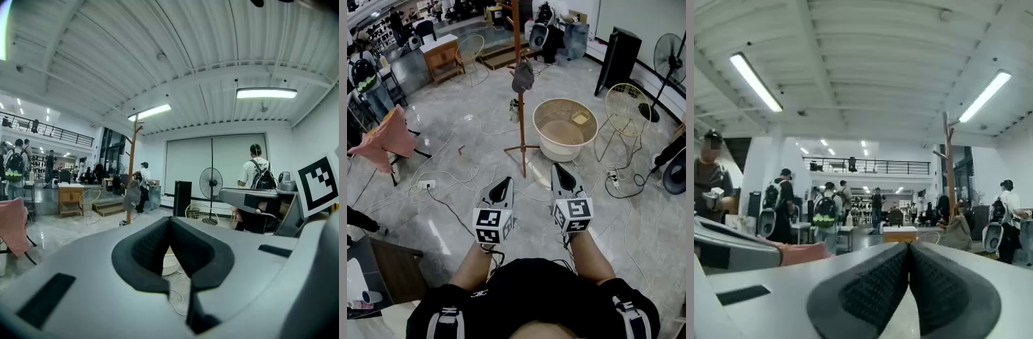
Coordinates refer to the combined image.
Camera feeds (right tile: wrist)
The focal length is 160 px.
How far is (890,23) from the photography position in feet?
4.732

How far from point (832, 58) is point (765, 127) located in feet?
10.024

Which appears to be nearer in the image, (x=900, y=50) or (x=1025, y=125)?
(x=900, y=50)

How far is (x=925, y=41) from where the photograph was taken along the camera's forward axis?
5.128 ft

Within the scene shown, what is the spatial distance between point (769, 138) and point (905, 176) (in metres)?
5.216

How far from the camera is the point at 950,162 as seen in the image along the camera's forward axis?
0.838m

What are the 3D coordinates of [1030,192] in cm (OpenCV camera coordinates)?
(375.0, 60.0, 236.9)

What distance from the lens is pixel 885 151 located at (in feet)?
23.220

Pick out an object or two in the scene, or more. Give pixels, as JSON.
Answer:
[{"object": "stand", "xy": [948, 176]}]

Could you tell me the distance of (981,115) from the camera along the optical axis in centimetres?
275.6

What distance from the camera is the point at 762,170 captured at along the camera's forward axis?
4.662 meters

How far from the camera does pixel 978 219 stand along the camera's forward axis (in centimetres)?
341.3

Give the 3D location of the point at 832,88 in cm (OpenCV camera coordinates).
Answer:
(-60.7, -142.6, 273.9)

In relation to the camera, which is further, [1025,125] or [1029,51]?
[1025,125]

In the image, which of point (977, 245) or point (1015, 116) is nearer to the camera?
point (1015, 116)

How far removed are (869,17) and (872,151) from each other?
512.8cm

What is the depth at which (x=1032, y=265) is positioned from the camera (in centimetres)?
169.1

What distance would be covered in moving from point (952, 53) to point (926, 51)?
0.370m
